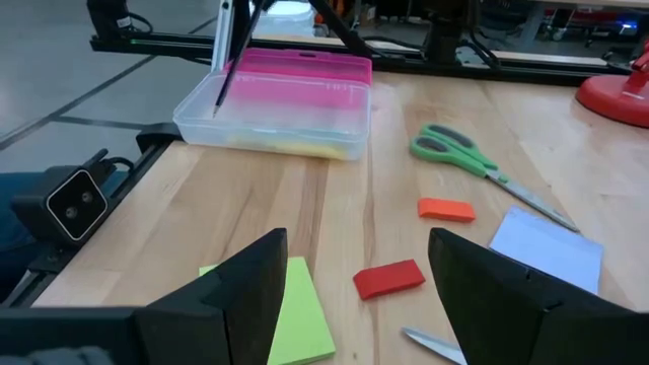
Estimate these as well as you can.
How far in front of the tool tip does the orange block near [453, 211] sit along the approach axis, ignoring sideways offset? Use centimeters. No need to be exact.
17 centimeters
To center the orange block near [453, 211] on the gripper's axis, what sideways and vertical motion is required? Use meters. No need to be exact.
right: 0.11 meters, down: 0.07 meters
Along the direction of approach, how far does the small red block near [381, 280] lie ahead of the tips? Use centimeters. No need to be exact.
10 centimeters
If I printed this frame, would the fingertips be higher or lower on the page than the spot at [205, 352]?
higher
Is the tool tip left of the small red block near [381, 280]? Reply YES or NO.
YES
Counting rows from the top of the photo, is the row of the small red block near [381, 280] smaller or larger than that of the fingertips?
larger
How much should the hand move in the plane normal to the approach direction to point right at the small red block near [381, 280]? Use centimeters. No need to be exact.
right: 3 centimeters, down: 9 centimeters
